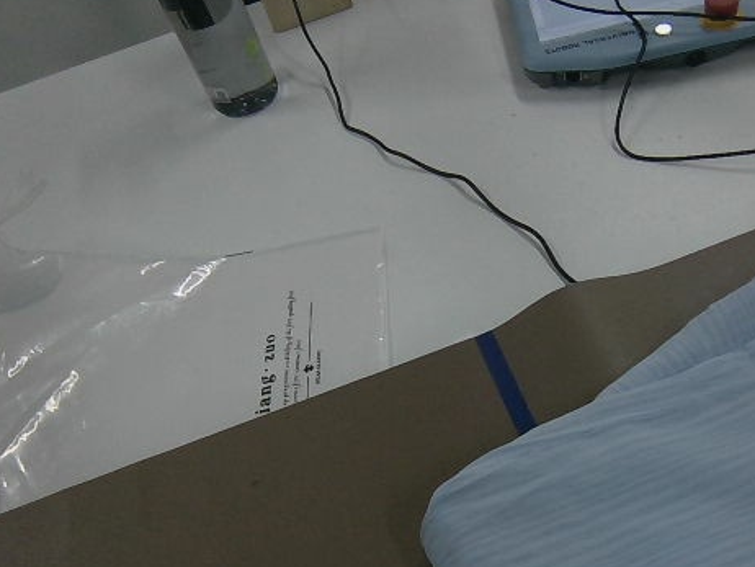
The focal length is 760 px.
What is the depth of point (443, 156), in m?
0.666
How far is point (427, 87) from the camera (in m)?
0.730
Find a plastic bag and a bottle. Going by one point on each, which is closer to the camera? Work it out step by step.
Plastic bag: pixel (167, 348), depth ≈ 57.4 cm
Bottle: pixel (214, 48), depth ≈ 69.8 cm
Comparison: 57.4 < 69.8
Closer to the camera: plastic bag
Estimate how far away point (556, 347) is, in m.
0.389
